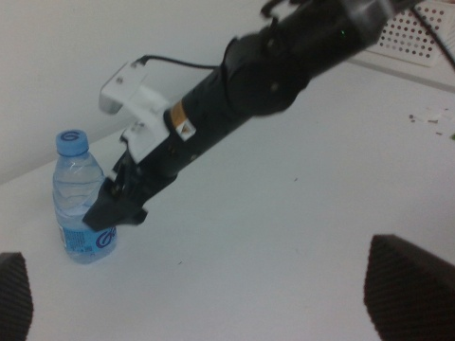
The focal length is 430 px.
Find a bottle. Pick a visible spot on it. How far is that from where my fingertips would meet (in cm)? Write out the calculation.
Where the fingertips would meet: at (198, 276), depth ≈ 11.9 cm
Bottle: at (78, 173), depth ≈ 45.0 cm
Ahead = object depth - fingertip depth = 45.0 - 11.9 = 33.1 cm
Right of the fingertips ≈ -11.5 cm
Down from the fingertips ≈ -2.8 cm
Distance = √(ahead² + right² + down²) = √(33.1² + (-11.5)² + (-2.8)²) = 35.2 cm
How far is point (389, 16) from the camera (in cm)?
28.8
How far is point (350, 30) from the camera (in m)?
0.294
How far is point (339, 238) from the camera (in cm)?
54.9
